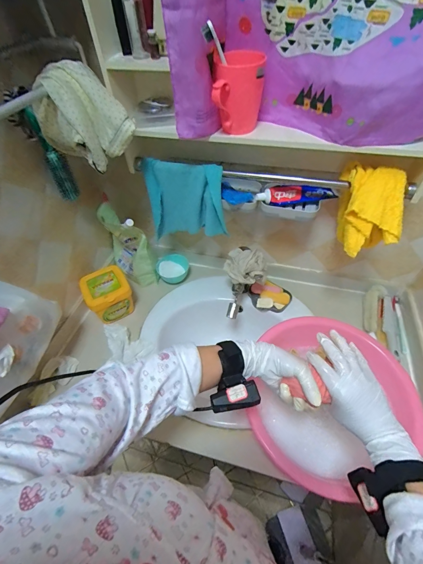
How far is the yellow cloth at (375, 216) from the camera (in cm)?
52.7
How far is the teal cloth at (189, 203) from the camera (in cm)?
66.7
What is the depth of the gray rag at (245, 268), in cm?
73.1
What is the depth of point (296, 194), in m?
0.614
